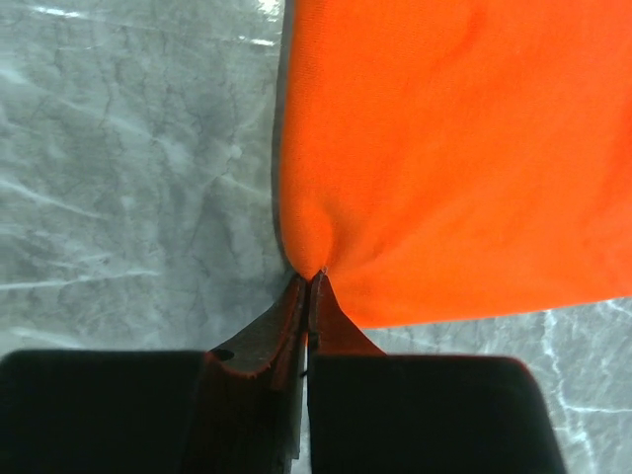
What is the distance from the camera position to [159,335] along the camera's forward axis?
14.4 centimetres

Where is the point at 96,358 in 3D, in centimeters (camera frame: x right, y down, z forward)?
(-2.0, 1.1, 3.4)

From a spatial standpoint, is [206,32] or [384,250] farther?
[384,250]

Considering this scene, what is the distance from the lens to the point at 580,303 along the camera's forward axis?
0.201 meters

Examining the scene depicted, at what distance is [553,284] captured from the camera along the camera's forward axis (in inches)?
7.37

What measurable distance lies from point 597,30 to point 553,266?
98 millimetres

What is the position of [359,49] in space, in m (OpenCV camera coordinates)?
(0.011, -0.055, 0.115)

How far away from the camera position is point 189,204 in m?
0.127

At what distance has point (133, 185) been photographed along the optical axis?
0.119 m

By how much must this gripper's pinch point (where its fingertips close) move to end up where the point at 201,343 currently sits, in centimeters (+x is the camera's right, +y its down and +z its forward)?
(-4.2, 2.4, 0.2)

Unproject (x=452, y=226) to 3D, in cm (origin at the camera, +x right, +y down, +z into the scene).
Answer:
(5.1, -0.3, 15.4)

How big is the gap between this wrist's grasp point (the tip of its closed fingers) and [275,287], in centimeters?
1.4

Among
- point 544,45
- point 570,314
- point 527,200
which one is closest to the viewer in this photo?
point 544,45

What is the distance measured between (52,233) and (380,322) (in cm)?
12.5

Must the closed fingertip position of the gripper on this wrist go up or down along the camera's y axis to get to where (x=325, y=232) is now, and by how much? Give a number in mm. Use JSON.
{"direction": "up", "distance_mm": 19}

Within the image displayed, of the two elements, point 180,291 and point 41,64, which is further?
point 180,291

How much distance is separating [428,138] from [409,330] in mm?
92

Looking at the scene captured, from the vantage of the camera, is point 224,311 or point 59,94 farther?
point 224,311

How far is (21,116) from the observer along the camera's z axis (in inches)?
4.07

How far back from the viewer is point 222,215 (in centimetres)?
13.2

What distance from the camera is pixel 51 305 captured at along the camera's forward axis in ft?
0.418

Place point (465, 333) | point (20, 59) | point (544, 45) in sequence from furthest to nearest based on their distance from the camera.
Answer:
point (465, 333), point (544, 45), point (20, 59)

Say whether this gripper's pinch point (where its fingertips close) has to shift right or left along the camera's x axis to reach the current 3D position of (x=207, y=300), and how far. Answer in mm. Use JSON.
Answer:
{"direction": "left", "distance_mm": 38}

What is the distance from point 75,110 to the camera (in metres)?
0.106

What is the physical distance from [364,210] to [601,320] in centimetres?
18.6

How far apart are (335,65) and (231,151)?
1.63 inches

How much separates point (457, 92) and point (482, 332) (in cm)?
12.6
